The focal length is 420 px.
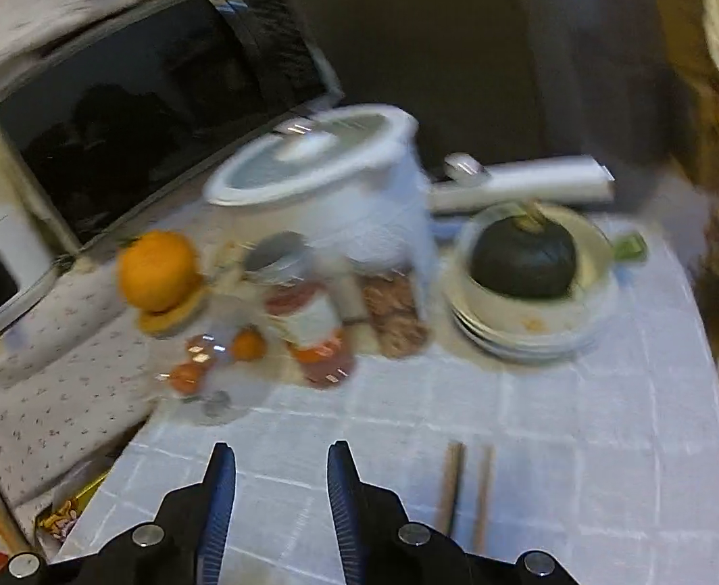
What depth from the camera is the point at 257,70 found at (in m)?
0.519

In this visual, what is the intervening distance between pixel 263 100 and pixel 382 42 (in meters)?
0.293

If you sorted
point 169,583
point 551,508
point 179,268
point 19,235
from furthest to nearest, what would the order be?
point 19,235 > point 179,268 > point 551,508 > point 169,583

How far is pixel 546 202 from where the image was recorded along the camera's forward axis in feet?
1.306

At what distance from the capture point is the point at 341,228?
0.373 meters

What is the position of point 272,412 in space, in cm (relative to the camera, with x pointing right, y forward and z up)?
(-8.5, 39.5, -11.8)

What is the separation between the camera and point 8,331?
1.476ft

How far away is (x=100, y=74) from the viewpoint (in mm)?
396

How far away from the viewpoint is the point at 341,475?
9.8cm

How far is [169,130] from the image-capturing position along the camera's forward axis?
48.2 cm

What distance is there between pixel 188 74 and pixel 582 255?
0.502 metres

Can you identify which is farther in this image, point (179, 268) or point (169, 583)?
point (179, 268)

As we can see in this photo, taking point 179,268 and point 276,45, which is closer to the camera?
point 179,268

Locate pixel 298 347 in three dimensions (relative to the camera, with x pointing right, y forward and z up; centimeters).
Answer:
(-5.4, 36.7, -4.9)

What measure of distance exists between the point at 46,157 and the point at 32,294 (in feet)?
0.710

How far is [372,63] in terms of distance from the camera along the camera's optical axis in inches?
28.83

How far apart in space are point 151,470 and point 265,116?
0.494 m

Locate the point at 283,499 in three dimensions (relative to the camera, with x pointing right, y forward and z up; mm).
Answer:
(-60, 315, -173)

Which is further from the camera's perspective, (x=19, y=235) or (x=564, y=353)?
(x=19, y=235)

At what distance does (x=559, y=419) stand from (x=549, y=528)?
0.093 m

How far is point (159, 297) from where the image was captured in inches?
13.39

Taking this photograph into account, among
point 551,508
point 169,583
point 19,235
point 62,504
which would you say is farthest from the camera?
point 62,504

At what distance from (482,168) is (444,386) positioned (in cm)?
22.8
